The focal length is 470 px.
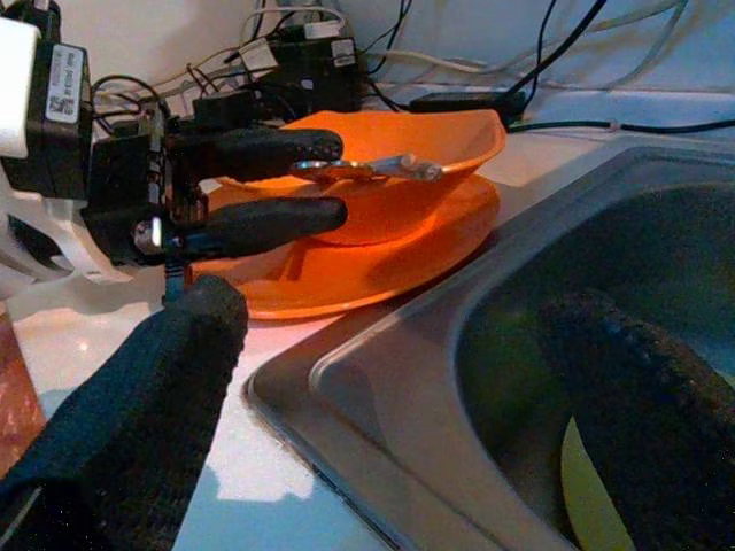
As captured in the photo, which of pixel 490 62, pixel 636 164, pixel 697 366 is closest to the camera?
pixel 697 366

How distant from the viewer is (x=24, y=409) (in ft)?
0.70

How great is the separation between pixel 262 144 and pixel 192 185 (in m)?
0.04

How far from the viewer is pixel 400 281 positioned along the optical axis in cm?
24.5

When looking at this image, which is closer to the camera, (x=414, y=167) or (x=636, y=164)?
(x=414, y=167)

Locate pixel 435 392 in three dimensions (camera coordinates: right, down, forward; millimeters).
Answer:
(29, 50, 189)

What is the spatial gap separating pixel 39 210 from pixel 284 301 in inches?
4.48

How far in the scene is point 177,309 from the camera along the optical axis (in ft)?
0.27

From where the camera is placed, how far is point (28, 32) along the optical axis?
0.14 meters

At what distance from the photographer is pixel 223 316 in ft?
0.29

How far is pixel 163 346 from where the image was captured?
7.2 cm

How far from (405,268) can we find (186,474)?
0.20m

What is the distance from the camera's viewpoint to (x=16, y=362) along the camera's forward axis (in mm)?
248

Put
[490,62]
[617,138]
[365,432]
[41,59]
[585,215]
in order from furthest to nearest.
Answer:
[490,62], [617,138], [585,215], [365,432], [41,59]

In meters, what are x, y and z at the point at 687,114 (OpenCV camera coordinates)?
(0.300, -0.146, 0.425)

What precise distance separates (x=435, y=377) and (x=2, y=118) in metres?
0.17

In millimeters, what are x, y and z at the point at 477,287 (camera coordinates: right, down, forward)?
(62, 9, 257)

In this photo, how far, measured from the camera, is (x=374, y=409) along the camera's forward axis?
0.599ft

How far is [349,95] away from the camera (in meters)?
0.68

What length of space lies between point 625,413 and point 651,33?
18.83 inches

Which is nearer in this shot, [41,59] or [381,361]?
[41,59]

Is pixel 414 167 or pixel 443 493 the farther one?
pixel 414 167

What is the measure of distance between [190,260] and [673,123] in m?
0.45
